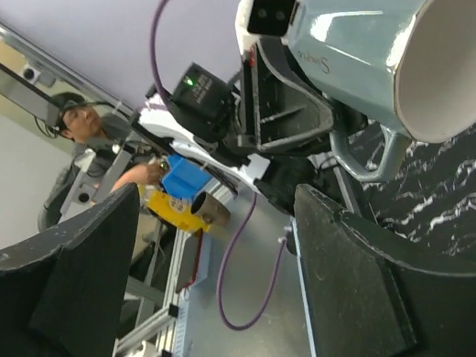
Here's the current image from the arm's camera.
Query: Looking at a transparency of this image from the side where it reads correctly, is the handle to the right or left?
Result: right
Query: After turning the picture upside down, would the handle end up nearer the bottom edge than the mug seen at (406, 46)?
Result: no
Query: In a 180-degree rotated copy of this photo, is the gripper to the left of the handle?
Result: no
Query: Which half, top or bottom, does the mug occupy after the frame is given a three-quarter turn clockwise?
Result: top
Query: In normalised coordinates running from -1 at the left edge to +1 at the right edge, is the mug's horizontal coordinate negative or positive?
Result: positive
